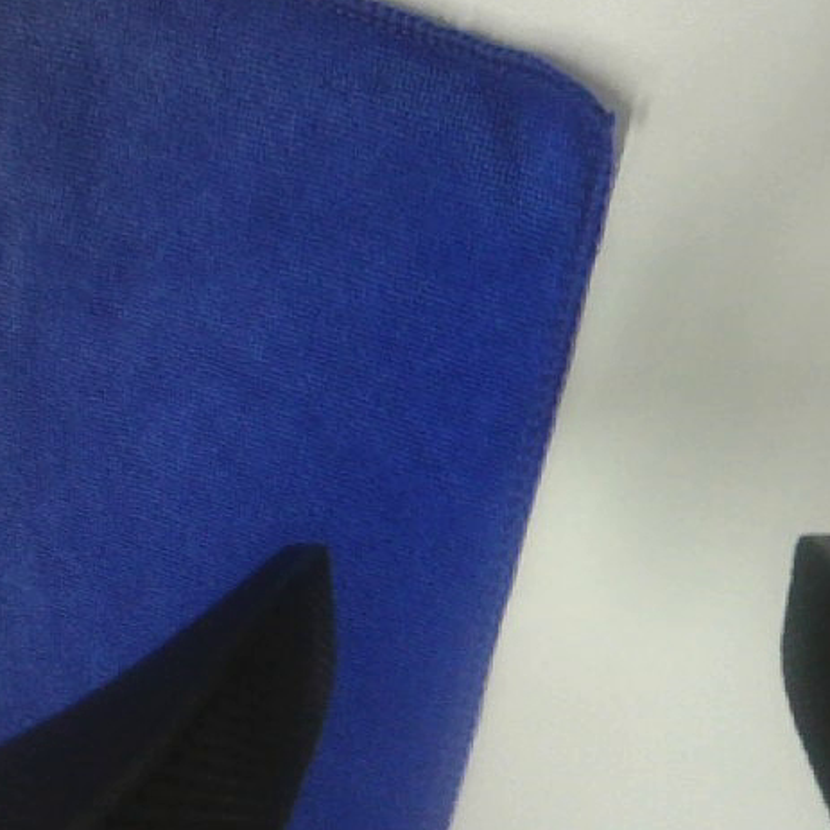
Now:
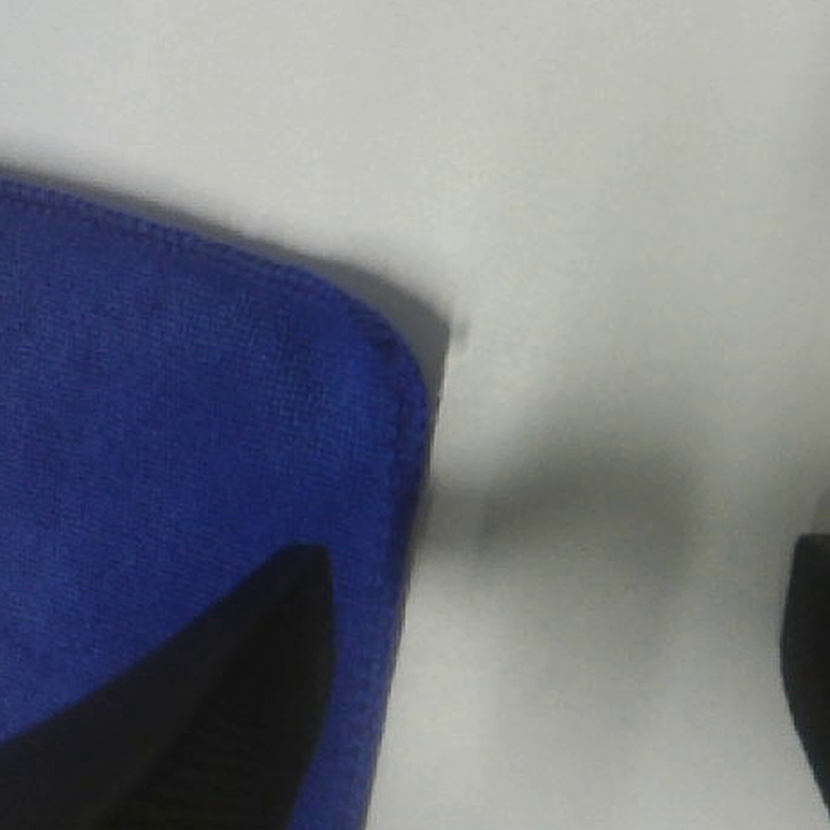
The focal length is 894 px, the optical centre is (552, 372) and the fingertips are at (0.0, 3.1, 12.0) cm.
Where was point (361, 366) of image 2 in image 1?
[557, 137]
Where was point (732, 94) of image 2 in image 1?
out of view
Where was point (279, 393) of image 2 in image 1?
[489, 158]
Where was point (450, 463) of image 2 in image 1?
[623, 223]
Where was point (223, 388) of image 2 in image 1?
[440, 153]
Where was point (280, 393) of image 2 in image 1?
[489, 158]
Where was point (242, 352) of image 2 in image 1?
[459, 123]
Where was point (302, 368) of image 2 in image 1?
[507, 139]
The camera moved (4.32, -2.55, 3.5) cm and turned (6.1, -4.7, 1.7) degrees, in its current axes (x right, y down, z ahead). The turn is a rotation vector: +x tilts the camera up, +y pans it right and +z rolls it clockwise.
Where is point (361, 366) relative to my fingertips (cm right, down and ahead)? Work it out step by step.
Same point in image 1: (557, 137)
Lens distortion: small
Corrected for the turn = (557, 137) rotated by (-6.1, 4.7, -1.7) degrees = (624, 235)
Shift in x = 624 - 361 = 263 px
Pixels from centre = 624 - 552 = 72 px
Depth = (focal length * move right - pixels from centre * move ahead) / shift = (894 * 4.32 - 72 * 3.5) / 263 = (3862.08 - 252) / 263 = 3610.08 / 263 = 13.7 cm
Right of the camera = (x - centre x) * depth / focal length = (361 - 552) * 13.7 / 894 = -2.9 cm
Down from the camera = (y - centre y) * depth / focal length = (366 - 372) * 13.7 / 894 = -0.1 cm
From the fingertips = (right, down, depth) - fingertips = (-2.9, -0.1, 13.7) - (0.0, 3.1, 12.0) = (-2.9, -3.2, 1.7) cm
If I closed now, would that point be between the fingertips? no
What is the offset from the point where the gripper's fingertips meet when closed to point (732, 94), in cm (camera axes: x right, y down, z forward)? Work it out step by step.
Same point in image 1: out of view, so can't triangulate
Depth by eye ≈ 12.1 cm
Right of the camera = (x - centre x) * depth / focal length = (732 - 552) * 12.1 / 894 = 2.4 cm
Down from the camera = (y - centre y) * depth / focal length = (94 - 372) * 12.1 / 894 = -3.8 cm
From the fingertips = (right, down, depth) - fingertips = (2.4, -3.8, 12.1) - (0.0, 3.1, 12.0) = (2.4, -6.9, 0.1) cm
If I closed now, would that point be between the fingertips? no
